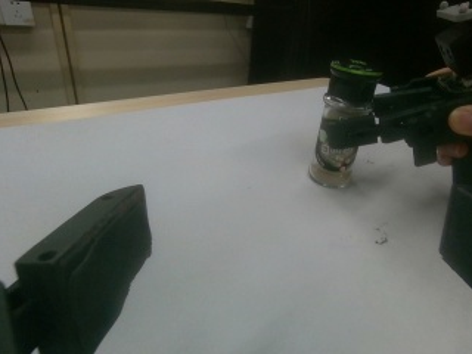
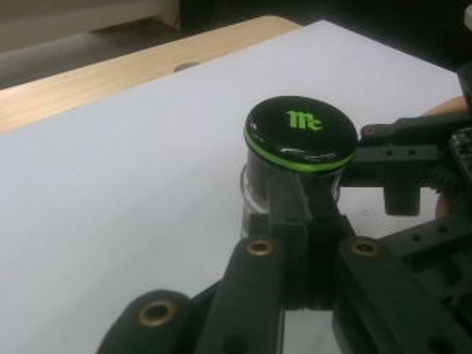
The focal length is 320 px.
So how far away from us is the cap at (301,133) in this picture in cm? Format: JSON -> {"result_cm": 9.7}
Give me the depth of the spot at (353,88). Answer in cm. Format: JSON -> {"result_cm": 35.3}
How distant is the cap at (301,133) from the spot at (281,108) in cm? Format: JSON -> {"result_cm": 1.4}
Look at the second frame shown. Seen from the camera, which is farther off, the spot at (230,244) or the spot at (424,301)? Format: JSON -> {"result": "spot at (230,244)"}
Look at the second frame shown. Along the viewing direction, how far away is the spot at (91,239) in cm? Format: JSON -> {"result_cm": 20.3}
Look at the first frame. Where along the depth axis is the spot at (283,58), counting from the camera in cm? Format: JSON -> {"result_cm": 155.2}
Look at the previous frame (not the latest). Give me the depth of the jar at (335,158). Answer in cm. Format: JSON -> {"result_cm": 27.3}
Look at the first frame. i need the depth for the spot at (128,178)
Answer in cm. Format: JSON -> {"result_cm": 27.6}
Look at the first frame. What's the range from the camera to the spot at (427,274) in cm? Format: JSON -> {"result_cm": 20.5}
